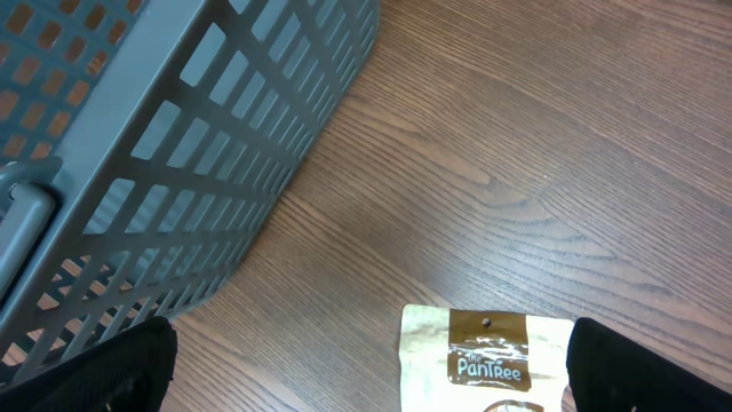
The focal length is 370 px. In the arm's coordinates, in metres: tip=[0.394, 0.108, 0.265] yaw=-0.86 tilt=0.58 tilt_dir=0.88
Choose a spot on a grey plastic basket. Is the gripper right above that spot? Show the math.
Grey plastic basket: at (172, 96)
Going straight down, the gripper lands at: (396, 272)
Error right in the picture ~ -0.080 m
Error up in the picture ~ 0.082 m
Picture right, in the arm's axes = (cos(yaw), sin(yaw)) = (cos(-0.86), sin(-0.86)) = (0.652, -0.758)
Picture up, in the arm's axes = (-sin(yaw), cos(yaw)) = (0.758, 0.652)
Move = error right * picture right + error up * picture up = -0.080 * (0.652, -0.758) + 0.082 * (0.758, 0.652) = (0.010, 0.114) m
Target = tip + move = (0.394, 0.108) + (0.010, 0.114) = (0.404, 0.222) m
Length of the move = sqrt(0.010**2 + 0.114**2) = 0.114 m
Lined up (within 0.02 m)? 0.114 >= 0.02, so no
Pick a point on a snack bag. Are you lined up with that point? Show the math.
Snack bag: at (484, 358)
Going straight down, the gripper lands at: (396, 272)
Error right in the picture ~ 0.079 m
Error up in the picture ~ -0.075 m
Picture right, in the arm's axes = (cos(yaw), sin(yaw)) = (cos(-0.86), sin(-0.86)) = (0.652, -0.758)
Picture up, in the arm's axes = (-sin(yaw), cos(yaw)) = (0.758, 0.652)
Move = error right * picture right + error up * picture up = 0.079 * (0.652, -0.758) + (-0.075) * (0.758, 0.652) = (-0.005, -0.109) m
Target = tip + move = (0.394, 0.108) + (-0.005, -0.109) = (0.389, -0.001) m
Length of the move = sqrt((-0.005)**2 + (-0.109)**2) = 0.109 m
Lined up (within 0.02 m)? 0.109 >= 0.02, so no
